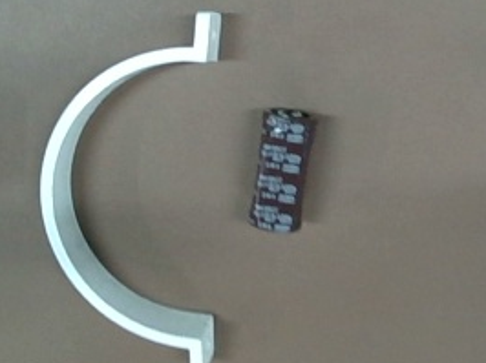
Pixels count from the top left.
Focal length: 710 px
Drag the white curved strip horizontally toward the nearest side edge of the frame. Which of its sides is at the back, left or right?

right

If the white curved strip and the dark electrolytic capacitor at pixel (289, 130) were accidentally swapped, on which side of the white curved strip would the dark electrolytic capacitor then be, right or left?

left

